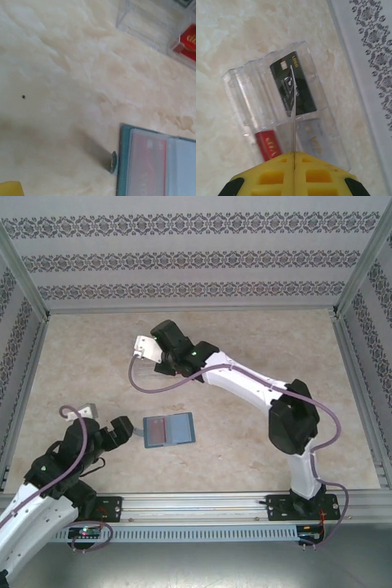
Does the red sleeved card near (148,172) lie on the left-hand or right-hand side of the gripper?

right

